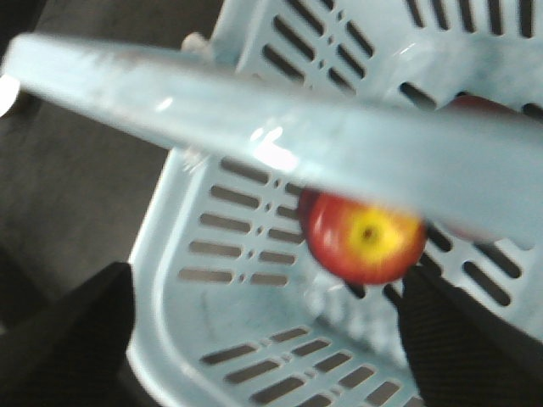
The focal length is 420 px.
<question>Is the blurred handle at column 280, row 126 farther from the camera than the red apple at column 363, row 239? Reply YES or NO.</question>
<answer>NO</answer>
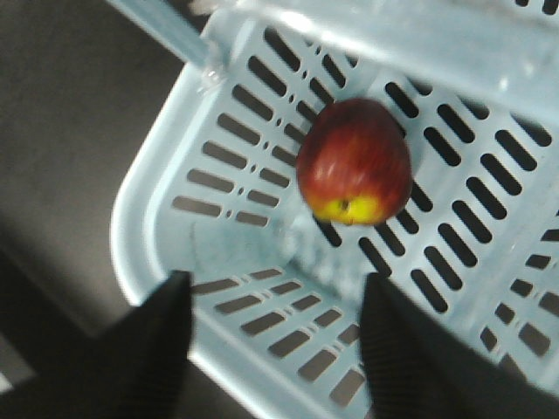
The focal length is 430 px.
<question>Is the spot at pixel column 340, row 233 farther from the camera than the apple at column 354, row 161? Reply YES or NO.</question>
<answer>YES</answer>
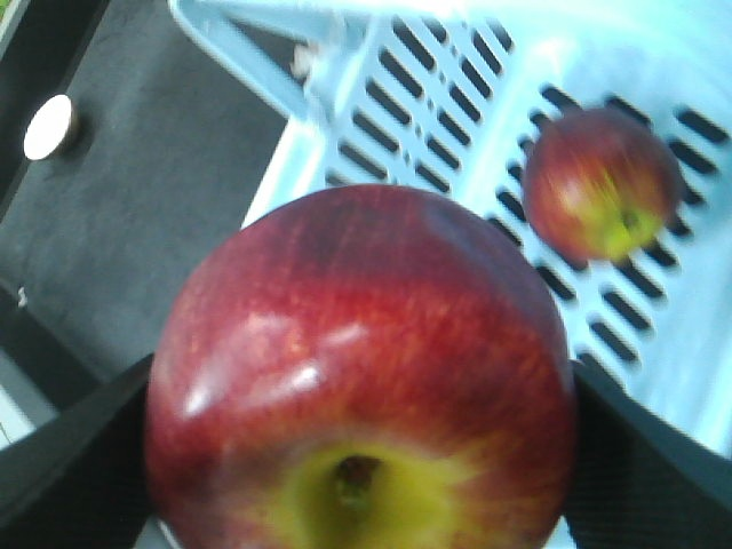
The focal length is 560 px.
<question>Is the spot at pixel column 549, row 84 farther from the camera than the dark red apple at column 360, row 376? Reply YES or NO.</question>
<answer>YES</answer>
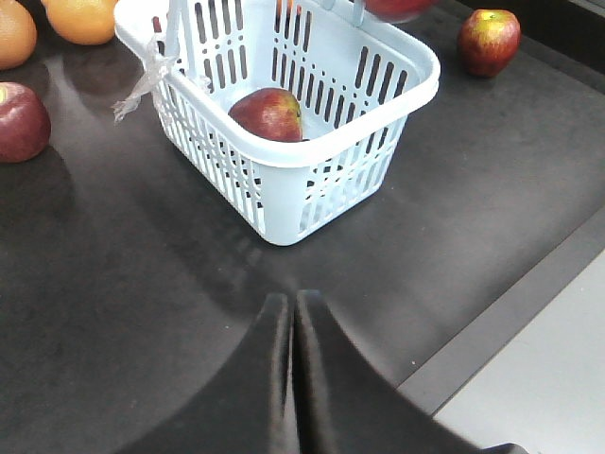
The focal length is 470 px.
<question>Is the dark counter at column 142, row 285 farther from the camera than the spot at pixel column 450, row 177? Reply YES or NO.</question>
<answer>NO</answer>
